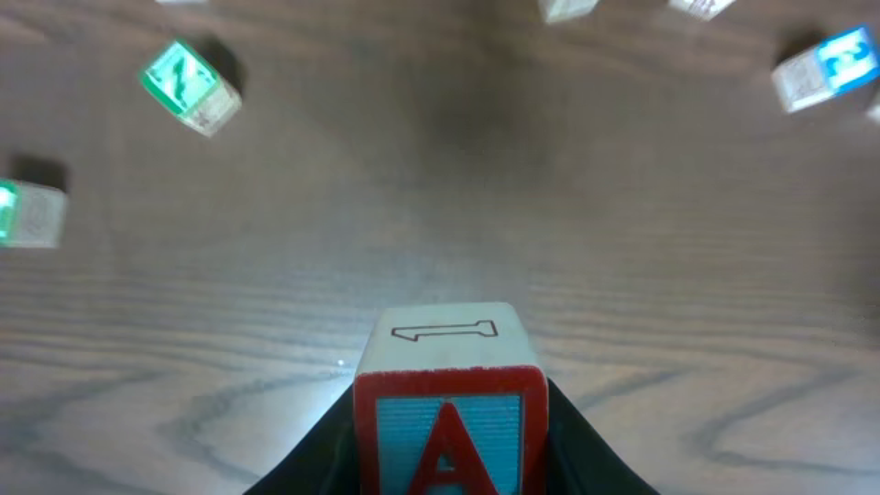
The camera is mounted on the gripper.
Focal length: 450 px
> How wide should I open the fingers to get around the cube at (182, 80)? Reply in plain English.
Just about 29 mm.
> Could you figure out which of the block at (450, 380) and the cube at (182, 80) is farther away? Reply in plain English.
That's the cube.
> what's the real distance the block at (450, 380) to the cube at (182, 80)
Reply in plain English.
223 mm
